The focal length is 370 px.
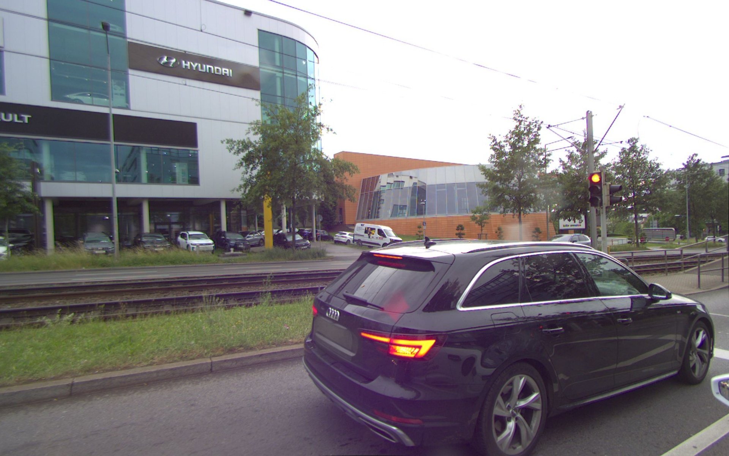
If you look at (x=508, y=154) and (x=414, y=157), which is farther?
(x=414, y=157)

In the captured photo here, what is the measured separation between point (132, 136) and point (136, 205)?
34.3ft

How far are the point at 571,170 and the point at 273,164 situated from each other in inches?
1435

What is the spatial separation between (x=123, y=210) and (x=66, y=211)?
4617mm

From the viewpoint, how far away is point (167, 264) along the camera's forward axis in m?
20.6

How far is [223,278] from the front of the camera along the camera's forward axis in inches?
476

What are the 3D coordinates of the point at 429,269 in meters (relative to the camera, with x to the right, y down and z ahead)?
(0.44, 0.26, 2.64)

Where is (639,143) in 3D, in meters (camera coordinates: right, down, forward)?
(36.06, -11.07, 49.43)

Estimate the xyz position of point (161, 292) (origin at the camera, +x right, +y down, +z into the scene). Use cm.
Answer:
(-521, 149, 949)

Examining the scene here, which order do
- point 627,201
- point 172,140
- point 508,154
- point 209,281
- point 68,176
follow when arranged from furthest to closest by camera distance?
1. point 627,201
2. point 508,154
3. point 172,140
4. point 68,176
5. point 209,281

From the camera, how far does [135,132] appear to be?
29.5m

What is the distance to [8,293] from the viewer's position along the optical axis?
30.6 ft

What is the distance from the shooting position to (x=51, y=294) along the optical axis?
874 centimetres

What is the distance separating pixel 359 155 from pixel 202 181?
37394 millimetres

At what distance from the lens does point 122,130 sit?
29.0 metres

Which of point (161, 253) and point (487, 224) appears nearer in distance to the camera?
point (161, 253)

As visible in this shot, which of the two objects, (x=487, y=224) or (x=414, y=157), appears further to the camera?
(x=414, y=157)

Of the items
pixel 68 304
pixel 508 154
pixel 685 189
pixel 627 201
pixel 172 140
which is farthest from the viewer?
pixel 685 189

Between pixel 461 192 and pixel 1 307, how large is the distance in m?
70.2

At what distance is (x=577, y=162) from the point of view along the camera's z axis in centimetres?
4378

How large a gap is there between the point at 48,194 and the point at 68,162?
2605mm

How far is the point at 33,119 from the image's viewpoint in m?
26.1

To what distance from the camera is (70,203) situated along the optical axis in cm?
3464
